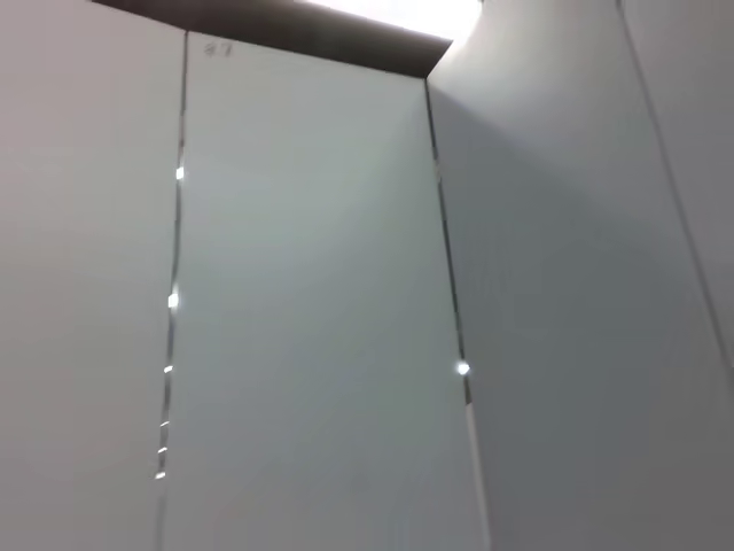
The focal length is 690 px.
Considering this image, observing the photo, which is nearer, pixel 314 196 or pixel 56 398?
pixel 56 398

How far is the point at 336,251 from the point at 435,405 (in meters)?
0.253

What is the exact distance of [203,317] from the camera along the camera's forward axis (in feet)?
2.856

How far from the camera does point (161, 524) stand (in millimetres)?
761

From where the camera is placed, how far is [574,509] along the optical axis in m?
0.767

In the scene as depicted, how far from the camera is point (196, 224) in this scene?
918 mm

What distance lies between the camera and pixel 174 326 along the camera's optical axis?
2.797ft

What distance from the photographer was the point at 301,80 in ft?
3.571

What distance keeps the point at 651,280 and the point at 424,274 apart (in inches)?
14.72

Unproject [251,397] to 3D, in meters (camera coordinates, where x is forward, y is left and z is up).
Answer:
(0.851, 0.150, -0.148)

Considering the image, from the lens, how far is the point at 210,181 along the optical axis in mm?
952

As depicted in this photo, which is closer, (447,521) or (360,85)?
(447,521)

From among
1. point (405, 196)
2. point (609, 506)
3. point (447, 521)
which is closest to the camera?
point (609, 506)

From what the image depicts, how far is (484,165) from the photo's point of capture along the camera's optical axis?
0.998 metres

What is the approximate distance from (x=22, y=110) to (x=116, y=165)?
0.133m

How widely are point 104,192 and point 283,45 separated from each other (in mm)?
1797

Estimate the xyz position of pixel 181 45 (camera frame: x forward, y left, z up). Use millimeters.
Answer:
(1026, 283, 339)

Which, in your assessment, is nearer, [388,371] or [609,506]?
[609,506]

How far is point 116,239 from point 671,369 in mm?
653

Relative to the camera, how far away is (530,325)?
2.844ft

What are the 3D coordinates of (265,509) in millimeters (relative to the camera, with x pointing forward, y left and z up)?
(803, 125, -267)

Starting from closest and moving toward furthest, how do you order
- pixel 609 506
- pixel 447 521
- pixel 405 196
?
pixel 609 506 → pixel 447 521 → pixel 405 196

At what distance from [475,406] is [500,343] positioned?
0.324 feet
